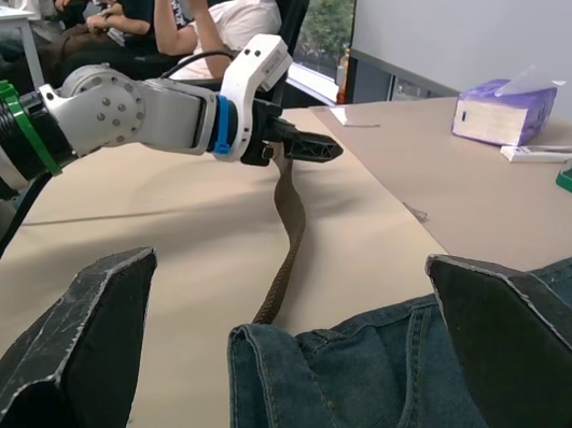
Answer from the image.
The distance between the lens and the spot at pixel (297, 402) is 21.3 centimetres.
Of the spot at pixel (477, 312) and the spot at pixel (28, 112), nearest the camera position is the spot at pixel (477, 312).
Looking through the camera, the spot at pixel (487, 407) is about 8.1 centimetres away.
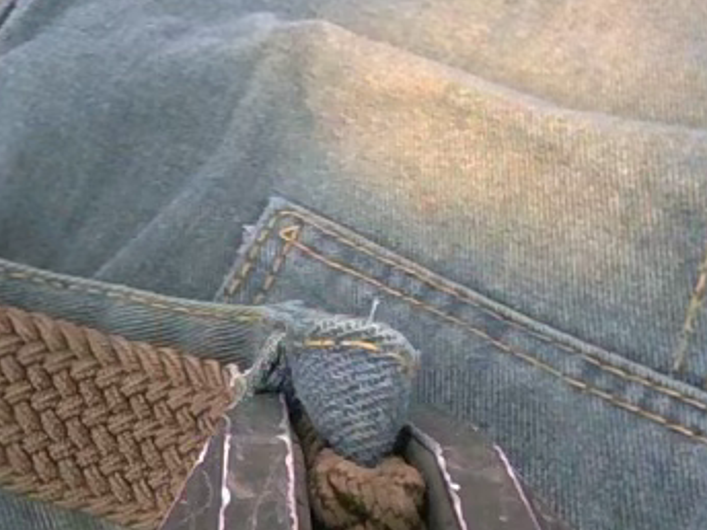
The distance between the lens and the spot at pixel (613, 370) is 13.6 centimetres.
Of the spot at pixel (64, 261) and the spot at pixel (490, 54), nearest the camera position is the spot at pixel (64, 261).
Looking through the camera, the spot at pixel (601, 200) is about 15.5 centimetres away.
